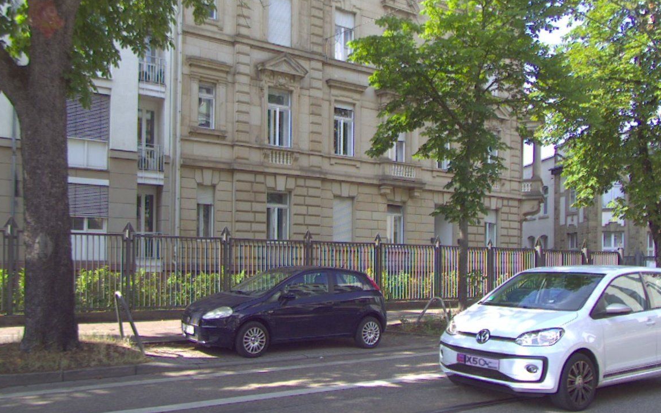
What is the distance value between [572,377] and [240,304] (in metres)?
4.99

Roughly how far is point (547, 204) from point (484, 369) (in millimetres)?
39846

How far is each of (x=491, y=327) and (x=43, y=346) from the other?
19.8ft

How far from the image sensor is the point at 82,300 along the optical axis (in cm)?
1222

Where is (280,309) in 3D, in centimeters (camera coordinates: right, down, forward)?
(-86, 169, 948)

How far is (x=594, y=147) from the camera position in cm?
1855

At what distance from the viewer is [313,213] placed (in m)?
23.0

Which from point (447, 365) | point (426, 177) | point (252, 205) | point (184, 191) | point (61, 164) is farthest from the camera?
point (426, 177)

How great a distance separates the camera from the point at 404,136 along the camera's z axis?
86.9 feet

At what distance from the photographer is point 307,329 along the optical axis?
9868 mm

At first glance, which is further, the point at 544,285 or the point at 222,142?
the point at 222,142

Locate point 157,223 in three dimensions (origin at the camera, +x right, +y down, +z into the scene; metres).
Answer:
(-6.16, 0.54, 19.49)

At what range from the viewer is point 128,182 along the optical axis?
18.7m

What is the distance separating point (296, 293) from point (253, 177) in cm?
1206

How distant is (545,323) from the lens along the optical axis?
20.1 feet

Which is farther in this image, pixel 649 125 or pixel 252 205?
pixel 252 205

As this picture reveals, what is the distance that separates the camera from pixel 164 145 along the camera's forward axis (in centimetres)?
1957

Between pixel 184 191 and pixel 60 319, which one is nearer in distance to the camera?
pixel 60 319

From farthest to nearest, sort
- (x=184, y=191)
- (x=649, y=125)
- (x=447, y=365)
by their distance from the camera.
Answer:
(x=184, y=191)
(x=649, y=125)
(x=447, y=365)

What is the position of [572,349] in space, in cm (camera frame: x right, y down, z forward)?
(259, 149, 630)

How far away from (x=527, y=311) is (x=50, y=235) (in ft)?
20.8

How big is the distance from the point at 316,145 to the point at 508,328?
57.9ft

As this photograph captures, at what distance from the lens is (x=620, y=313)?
6.70 meters
